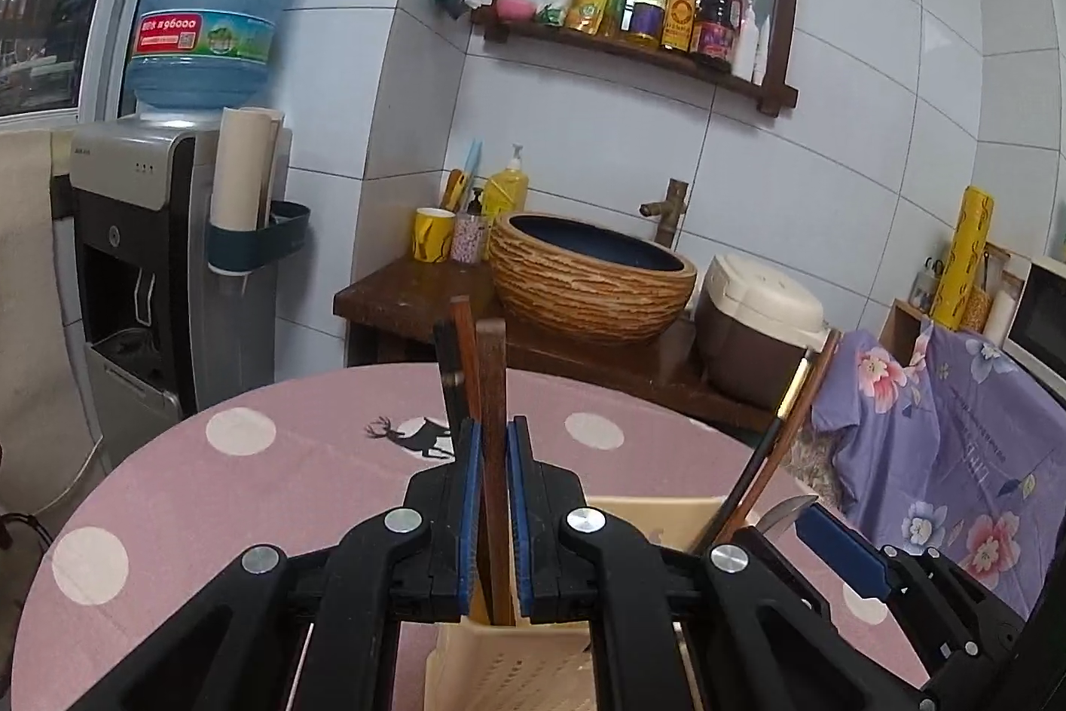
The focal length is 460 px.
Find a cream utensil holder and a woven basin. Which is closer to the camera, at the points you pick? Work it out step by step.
Cream utensil holder: at (524, 680), depth ≈ 14.2 cm
Woven basin: at (570, 275), depth ≈ 67.7 cm
Comparison: 14.2 < 67.7
Closer: cream utensil holder
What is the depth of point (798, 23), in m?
0.780
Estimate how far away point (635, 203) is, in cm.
103.0
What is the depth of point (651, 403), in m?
0.600
